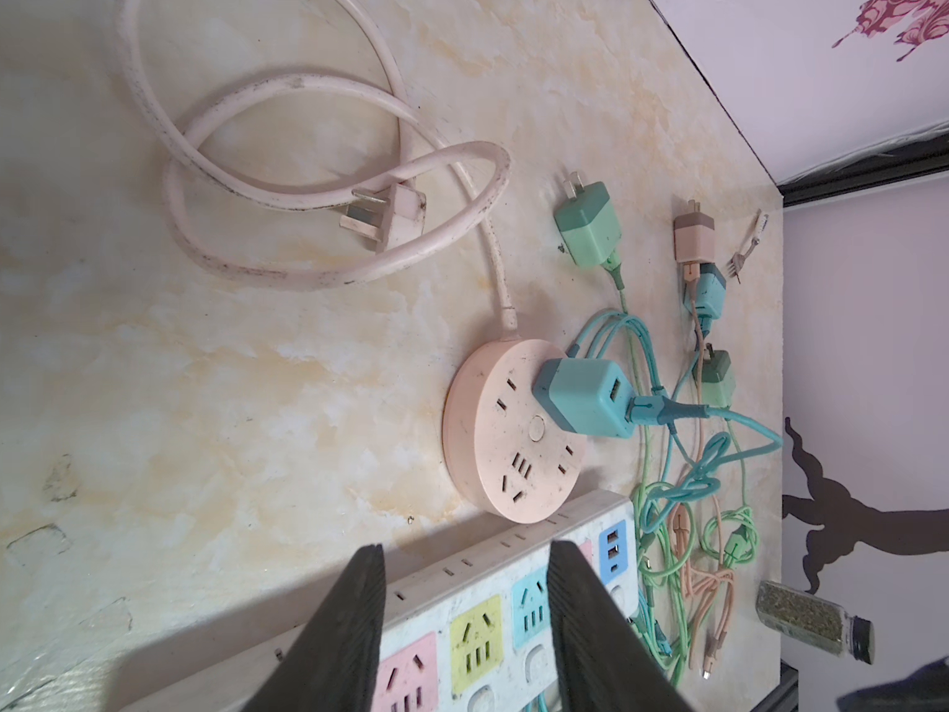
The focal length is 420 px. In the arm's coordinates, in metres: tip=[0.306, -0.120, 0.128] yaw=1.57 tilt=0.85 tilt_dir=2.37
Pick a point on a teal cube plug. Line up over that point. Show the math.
Teal cube plug: at (584, 397)
Going straight down, the gripper lands at: (293, 478)
Gap right in the picture ≈ 0.126 m
Gap up in the picture ≈ 0.032 m
Picture right, in the arm's axes = (cos(yaw), sin(yaw)) = (cos(1.57), sin(1.57)) = (0.001, 1.000)
Picture up, in the arm's axes = (-sin(yaw), cos(yaw)) = (-1.000, 0.001)
Move = gap right * picture right + gap up * picture up = 0.126 * (0.001, 1.000) + 0.032 * (-1.000, 0.001) = (-0.032, 0.126) m
Goal = tip + move = (0.306, -0.120) + (-0.032, 0.126) = (0.274, 0.006) m
Length of the move = sqrt((-0.032)^2 + 0.126^2) = 0.130 m
Already lined up (within 0.02 m)? 0.130 >= 0.02, so no
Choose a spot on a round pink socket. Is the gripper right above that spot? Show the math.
Round pink socket: at (504, 443)
Going straight down, the gripper lands at: (293, 478)
Gap right in the picture ≈ 0.104 m
Gap up in the picture ≈ 0.008 m
Picture right, in the arm's axes = (cos(yaw), sin(yaw)) = (cos(1.57), sin(1.57)) = (0.001, 1.000)
Picture up, in the arm's axes = (-sin(yaw), cos(yaw)) = (-1.000, 0.001)
Move = gap right * picture right + gap up * picture up = 0.104 * (0.001, 1.000) + 0.008 * (-1.000, 0.001) = (-0.008, 0.104) m
Goal = tip + move = (0.306, -0.120) + (-0.008, 0.104) = (0.298, -0.016) m
Length of the move = sqrt((-0.008)^2 + 0.104^2) = 0.104 m
Lined up (within 0.02 m)? 0.104 >= 0.02, so no
